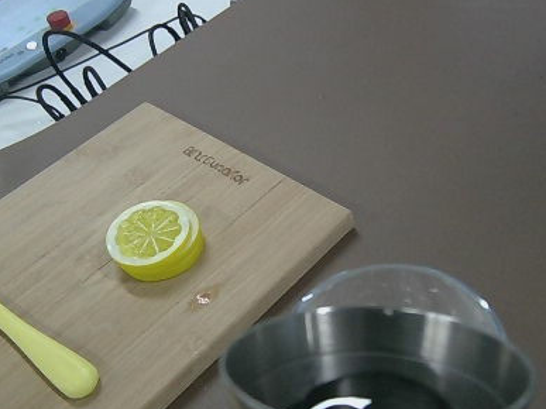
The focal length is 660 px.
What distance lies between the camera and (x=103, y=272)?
45.6cm

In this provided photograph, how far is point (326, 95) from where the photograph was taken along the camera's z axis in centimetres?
58.6

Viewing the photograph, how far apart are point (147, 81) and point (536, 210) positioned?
1.253ft

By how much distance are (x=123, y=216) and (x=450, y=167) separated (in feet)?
0.804

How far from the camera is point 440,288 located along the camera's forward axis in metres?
0.189

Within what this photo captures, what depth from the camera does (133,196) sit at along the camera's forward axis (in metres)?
0.507

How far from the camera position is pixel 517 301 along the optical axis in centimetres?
40.4

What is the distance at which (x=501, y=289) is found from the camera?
411mm

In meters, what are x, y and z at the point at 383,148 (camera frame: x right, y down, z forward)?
(0.088, -0.045, 0.524)

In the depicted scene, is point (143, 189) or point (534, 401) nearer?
point (534, 401)

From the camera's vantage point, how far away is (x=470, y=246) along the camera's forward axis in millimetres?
440

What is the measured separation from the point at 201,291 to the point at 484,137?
10.04 inches

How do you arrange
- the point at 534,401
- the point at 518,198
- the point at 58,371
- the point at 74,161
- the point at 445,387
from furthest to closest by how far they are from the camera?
the point at 74,161, the point at 518,198, the point at 58,371, the point at 534,401, the point at 445,387

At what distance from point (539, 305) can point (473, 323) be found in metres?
0.243

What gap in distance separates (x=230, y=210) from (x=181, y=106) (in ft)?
0.552

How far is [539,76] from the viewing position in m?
0.555

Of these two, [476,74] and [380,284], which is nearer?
[380,284]

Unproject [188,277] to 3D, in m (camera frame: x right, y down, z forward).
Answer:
(-0.056, 0.049, 0.440)

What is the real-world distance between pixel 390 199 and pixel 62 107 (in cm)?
47.7

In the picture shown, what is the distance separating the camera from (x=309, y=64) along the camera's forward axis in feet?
2.046

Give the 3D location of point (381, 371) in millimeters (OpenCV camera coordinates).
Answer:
(32, 49, 191)

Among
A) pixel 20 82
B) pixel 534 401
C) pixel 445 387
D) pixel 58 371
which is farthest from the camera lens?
pixel 20 82

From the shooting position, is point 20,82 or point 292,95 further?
point 20,82
